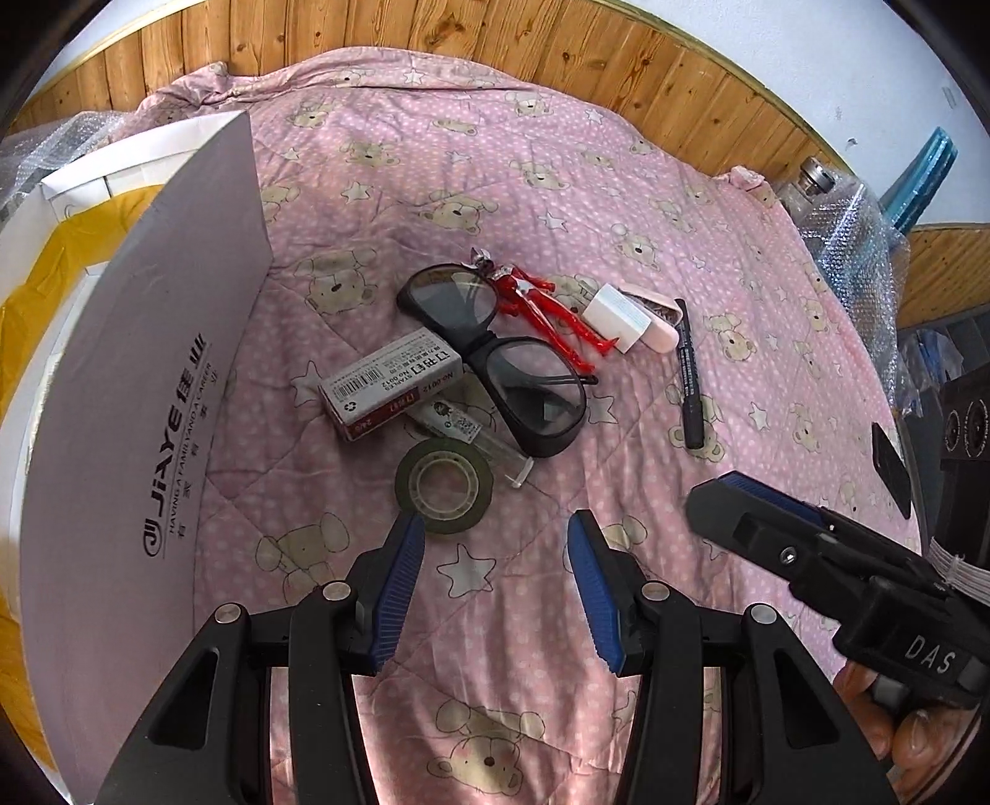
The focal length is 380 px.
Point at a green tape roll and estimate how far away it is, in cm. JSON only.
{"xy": [427, 454], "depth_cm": 18.7}
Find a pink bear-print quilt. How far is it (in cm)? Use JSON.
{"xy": [396, 160], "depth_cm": 30.0}
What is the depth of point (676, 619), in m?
0.07
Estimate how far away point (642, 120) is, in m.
0.43
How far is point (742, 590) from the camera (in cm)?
21.0
